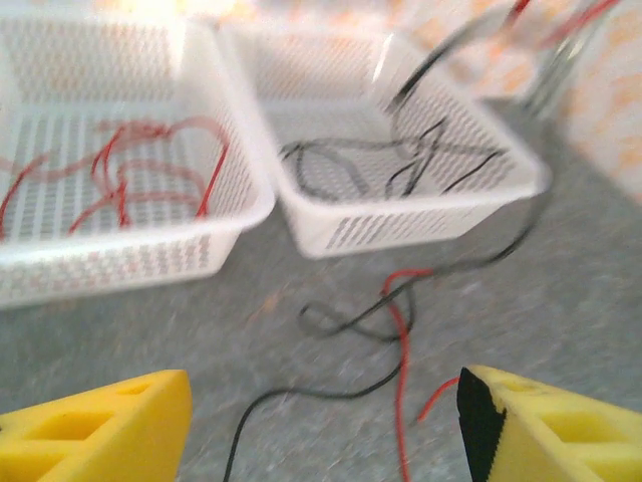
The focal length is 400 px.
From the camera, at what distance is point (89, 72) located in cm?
45.8

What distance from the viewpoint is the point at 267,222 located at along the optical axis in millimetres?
412

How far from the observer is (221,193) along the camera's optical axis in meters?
0.368

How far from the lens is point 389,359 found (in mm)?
333

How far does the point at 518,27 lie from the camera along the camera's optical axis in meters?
0.632

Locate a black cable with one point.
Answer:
[331,393]

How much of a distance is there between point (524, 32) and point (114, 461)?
2.587 ft

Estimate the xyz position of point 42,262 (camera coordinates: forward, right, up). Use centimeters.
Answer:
(22.4, -15.7, -1.2)

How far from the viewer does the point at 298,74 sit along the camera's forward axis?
54.5cm

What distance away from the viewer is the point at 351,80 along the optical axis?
0.577m

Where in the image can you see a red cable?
(403,341)

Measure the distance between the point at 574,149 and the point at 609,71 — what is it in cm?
13.1

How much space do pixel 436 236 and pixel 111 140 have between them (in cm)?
37.5

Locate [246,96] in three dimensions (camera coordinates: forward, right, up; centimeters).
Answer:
(36.9, -6.6, 13.6)

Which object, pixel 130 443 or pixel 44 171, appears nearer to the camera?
pixel 130 443

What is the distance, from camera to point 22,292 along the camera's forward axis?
27.9 centimetres

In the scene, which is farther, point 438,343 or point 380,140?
point 380,140

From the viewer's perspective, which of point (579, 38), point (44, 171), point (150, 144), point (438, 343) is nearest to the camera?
point (438, 343)

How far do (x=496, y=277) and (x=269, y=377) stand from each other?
0.263 metres
